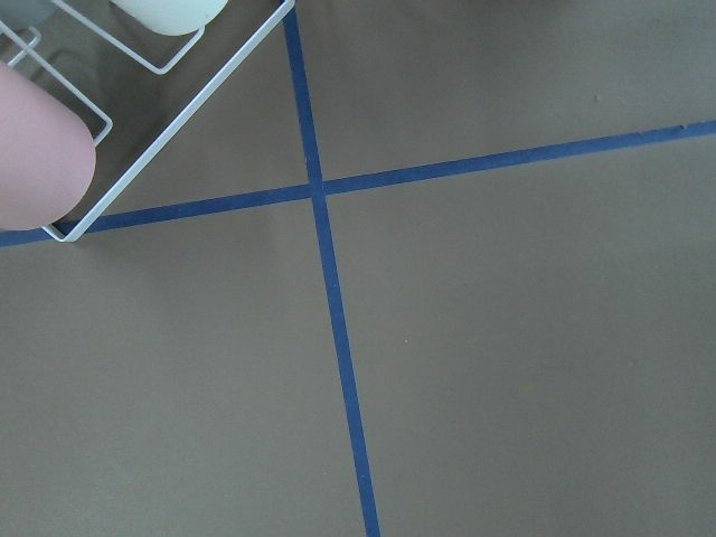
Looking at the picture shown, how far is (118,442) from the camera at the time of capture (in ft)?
1.196

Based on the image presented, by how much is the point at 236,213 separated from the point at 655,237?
302 mm

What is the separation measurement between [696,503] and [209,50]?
48.5cm

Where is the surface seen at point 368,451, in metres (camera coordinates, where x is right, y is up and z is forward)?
(0.007, -0.129, 0.375)

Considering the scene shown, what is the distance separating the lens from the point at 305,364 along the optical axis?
1.213 feet

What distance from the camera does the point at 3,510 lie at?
362 mm

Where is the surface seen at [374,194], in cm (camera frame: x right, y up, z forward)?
(1.1, 5.5, 36.8)

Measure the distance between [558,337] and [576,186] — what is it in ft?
0.361

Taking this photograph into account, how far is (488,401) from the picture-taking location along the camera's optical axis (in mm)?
378

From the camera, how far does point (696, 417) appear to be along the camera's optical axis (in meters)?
0.386

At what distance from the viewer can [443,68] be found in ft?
1.203

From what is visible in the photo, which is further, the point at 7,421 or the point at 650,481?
the point at 650,481

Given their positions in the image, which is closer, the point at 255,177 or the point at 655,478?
the point at 255,177

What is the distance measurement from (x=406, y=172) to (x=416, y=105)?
4.8 centimetres

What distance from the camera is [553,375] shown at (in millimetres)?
380

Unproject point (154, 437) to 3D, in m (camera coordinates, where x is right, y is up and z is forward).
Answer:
(-0.143, -0.117, 0.366)

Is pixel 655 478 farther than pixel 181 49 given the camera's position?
Yes

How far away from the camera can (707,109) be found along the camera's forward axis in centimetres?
37.7

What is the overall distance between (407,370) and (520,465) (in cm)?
11.0

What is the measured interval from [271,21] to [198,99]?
0.073 meters

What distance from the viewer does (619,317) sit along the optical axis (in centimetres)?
38.0
